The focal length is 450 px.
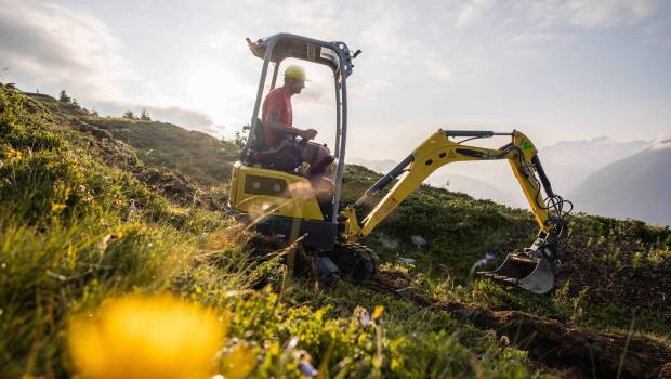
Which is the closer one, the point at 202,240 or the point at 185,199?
the point at 202,240

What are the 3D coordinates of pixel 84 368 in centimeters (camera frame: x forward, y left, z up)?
(193, 107, -76)

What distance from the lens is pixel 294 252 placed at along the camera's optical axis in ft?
20.9

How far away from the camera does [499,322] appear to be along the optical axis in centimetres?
578

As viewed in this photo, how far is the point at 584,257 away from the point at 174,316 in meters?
9.88

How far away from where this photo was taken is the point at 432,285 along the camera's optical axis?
25.8ft

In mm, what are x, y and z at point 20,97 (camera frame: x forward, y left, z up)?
(12141, 8438, 2446)

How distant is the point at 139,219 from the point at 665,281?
9.63 m

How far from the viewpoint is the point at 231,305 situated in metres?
2.87

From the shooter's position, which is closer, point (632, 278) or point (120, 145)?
point (632, 278)

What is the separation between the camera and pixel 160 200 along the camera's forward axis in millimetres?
8820

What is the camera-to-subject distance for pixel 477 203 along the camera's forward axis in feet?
48.8

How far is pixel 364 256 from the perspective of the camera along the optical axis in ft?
24.3

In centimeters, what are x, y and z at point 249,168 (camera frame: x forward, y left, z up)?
(680, 129, 32)

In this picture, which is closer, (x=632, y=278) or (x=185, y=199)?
(x=632, y=278)

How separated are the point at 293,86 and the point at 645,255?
8.66 meters

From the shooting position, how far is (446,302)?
6.59 m

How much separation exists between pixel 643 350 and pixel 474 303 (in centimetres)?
226

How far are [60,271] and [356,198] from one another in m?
13.0

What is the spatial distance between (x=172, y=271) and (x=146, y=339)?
2.59 ft

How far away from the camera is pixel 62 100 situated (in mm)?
29844

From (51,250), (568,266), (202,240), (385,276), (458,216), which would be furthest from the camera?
(458,216)

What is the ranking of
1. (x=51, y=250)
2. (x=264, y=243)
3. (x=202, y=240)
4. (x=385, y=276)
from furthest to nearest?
1. (x=385, y=276)
2. (x=264, y=243)
3. (x=202, y=240)
4. (x=51, y=250)
